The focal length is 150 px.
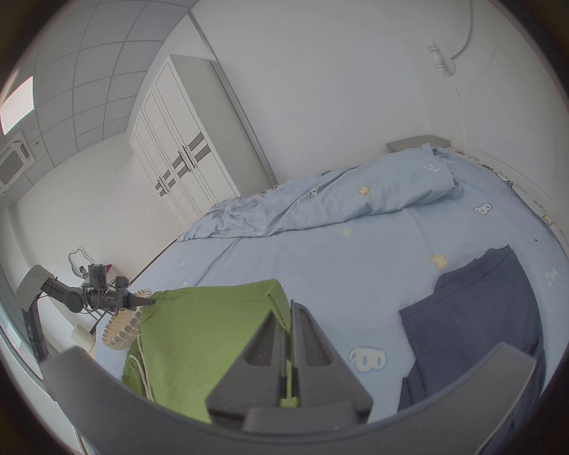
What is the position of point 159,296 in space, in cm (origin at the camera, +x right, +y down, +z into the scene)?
(-35.1, 19.3, 33.8)

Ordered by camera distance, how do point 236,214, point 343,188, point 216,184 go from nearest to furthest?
point 343,188 → point 236,214 → point 216,184

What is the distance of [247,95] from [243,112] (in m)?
0.174

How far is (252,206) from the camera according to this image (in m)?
0.783

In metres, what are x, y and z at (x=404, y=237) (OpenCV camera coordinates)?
(0.259, 0.021, 0.277)

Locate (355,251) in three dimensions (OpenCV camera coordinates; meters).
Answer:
(0.157, 0.052, 0.316)

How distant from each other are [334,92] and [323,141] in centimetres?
42.5

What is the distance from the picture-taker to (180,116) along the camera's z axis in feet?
3.247

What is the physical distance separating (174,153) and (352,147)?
1.705 meters

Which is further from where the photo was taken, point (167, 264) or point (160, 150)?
point (160, 150)

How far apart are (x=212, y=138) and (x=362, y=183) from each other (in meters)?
1.189

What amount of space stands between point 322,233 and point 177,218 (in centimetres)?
234.3

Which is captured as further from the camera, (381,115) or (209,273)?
(381,115)

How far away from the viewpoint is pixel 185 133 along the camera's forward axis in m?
1.084

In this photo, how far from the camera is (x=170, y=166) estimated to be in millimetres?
1402

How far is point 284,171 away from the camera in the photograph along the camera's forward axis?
1.547 meters

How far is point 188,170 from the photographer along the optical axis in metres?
1.339

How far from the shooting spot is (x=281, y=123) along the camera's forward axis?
4.103 ft

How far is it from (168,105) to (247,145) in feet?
2.846

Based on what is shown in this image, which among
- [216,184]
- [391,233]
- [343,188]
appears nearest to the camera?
[391,233]

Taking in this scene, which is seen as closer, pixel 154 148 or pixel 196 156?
pixel 196 156

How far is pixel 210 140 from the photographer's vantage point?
1.053 meters

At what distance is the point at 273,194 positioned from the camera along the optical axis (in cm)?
73.7
